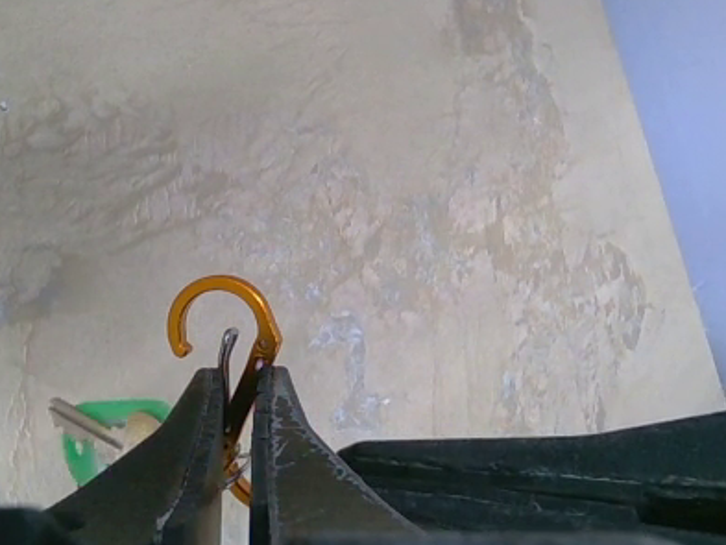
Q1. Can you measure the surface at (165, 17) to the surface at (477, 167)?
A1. 20.1 cm

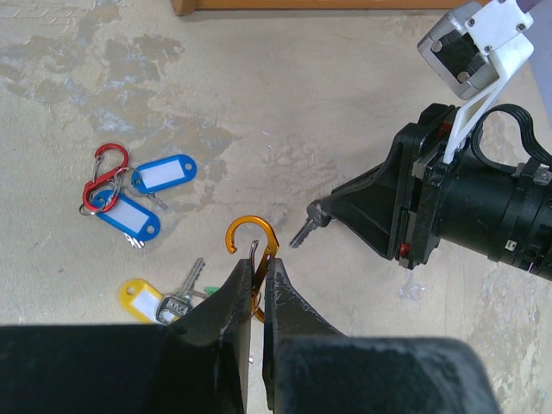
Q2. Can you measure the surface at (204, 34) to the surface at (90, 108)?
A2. 11.5 cm

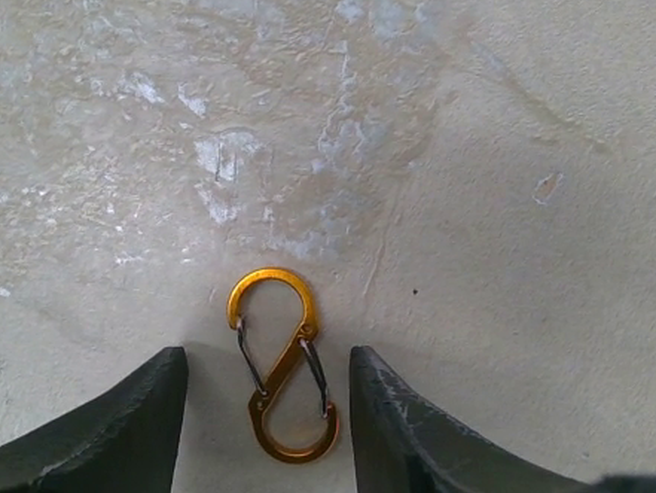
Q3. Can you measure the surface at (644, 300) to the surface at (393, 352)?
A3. 6.8 cm

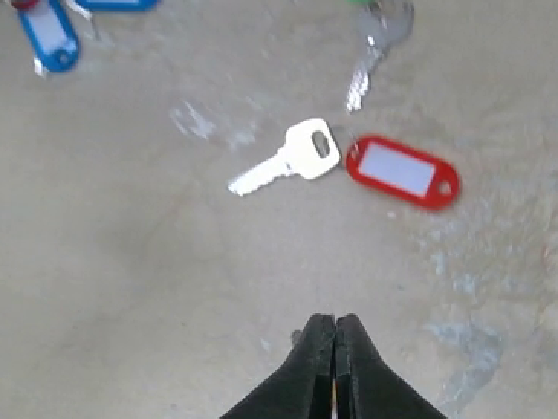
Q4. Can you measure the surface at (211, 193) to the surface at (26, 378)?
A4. 13.2 cm

